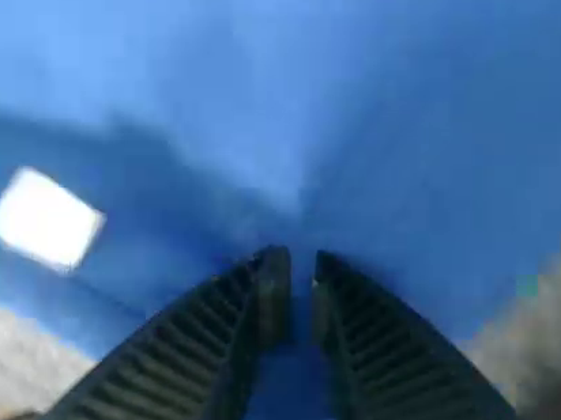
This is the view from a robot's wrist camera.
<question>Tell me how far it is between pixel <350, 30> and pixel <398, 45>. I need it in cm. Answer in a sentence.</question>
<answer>It's about 0.9 centimetres.</answer>
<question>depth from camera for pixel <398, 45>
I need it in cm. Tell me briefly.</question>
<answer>Approximately 10.9 centimetres.</answer>
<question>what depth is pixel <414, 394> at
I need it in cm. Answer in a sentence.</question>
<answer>That's 9.0 centimetres.</answer>
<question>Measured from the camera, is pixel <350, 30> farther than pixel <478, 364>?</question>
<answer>Nope</answer>
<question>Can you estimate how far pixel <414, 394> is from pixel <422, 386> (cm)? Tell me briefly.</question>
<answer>Roughly 0.2 centimetres in a straight line.</answer>
